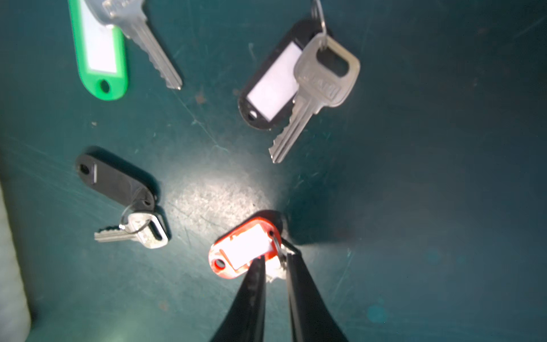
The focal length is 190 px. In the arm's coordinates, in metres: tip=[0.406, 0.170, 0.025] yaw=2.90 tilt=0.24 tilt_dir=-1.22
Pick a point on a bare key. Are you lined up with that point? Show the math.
Bare key: at (323, 89)
Where the gripper would land: (284, 260)
Gap right in the picture: about 0.014 m
Gap up in the picture: about 0.081 m
Picture right, in the arm's axes = (cos(yaw), sin(yaw)) = (cos(2.90), sin(2.90)) = (-0.971, 0.239)
Picture up, in the arm's axes = (-sin(yaw), cos(yaw)) = (-0.239, -0.971)
Move = gap right * picture right + gap up * picture up = 0.014 * (-0.971, 0.239) + 0.081 * (-0.239, -0.971) = (-0.033, -0.075) m
Goal = tip + move = (0.406, 0.170) + (-0.033, -0.075) = (0.373, 0.095) m
Distance to move = sqrt((-0.033)^2 + (-0.075)^2) = 0.082 m
Lined up (within 0.02 m)? 0.082 >= 0.02, so no
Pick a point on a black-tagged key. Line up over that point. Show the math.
Black-tagged key: at (265, 102)
Where the gripper would land: (284, 260)
Gap right in the picture: about -0.010 m
Gap up in the picture: about 0.076 m
Picture right, in the arm's axes = (cos(yaw), sin(yaw)) = (cos(2.90), sin(2.90)) = (-0.971, 0.239)
Picture up, in the arm's axes = (-sin(yaw), cos(yaw)) = (-0.239, -0.971)
Move = gap right * picture right + gap up * picture up = -0.010 * (-0.971, 0.239) + 0.076 * (-0.239, -0.971) = (-0.008, -0.076) m
Goal = tip + move = (0.406, 0.170) + (-0.008, -0.076) = (0.398, 0.094) m
Distance to move = sqrt((-0.008)^2 + (-0.076)^2) = 0.076 m
Lined up before the move (within 0.02 m)? 0.076 >= 0.02, so no
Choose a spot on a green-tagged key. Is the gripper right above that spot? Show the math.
Green-tagged key: at (97, 39)
Where the gripper would land: (284, 260)
Gap right in the picture: about -0.088 m
Gap up in the picture: about 0.101 m
Picture right, in the arm's axes = (cos(yaw), sin(yaw)) = (cos(2.90), sin(2.90)) = (-0.971, 0.239)
Picture up, in the arm's axes = (-sin(yaw), cos(yaw)) = (-0.239, -0.971)
Move = gap right * picture right + gap up * picture up = -0.088 * (-0.971, 0.239) + 0.101 * (-0.239, -0.971) = (0.061, -0.119) m
Goal = tip + move = (0.406, 0.170) + (0.061, -0.119) = (0.467, 0.051) m
Distance to move = sqrt(0.061^2 + (-0.119)^2) = 0.134 m
Lined up (within 0.02 m)? 0.134 >= 0.02, so no
